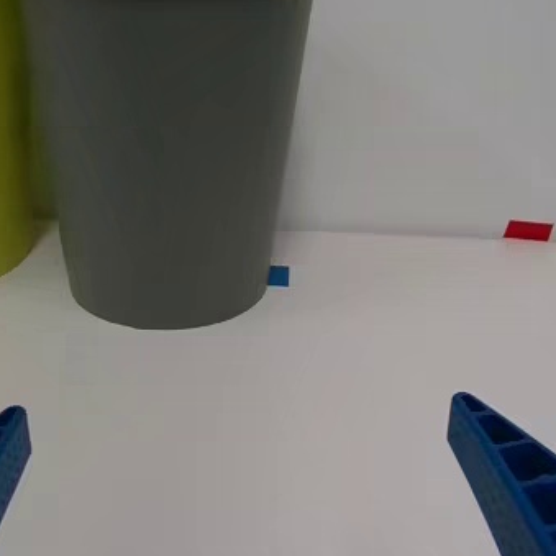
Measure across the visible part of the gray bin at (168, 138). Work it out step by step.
Actual size: about 16.0 cm
Edges: (51, 153), (286, 153)
Apparent size = 286 - 51 = 235 px
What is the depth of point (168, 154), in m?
0.395
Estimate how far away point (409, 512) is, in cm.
30.6
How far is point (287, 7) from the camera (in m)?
0.387
